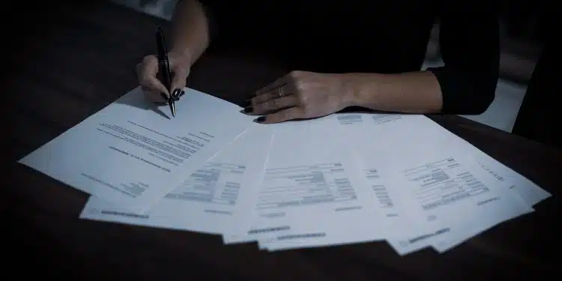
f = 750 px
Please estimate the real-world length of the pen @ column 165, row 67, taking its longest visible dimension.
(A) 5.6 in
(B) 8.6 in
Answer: A
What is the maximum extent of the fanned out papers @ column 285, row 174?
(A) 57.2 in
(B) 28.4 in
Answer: B
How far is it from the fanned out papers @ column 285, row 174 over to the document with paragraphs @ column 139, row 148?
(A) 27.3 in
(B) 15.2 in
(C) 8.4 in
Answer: C
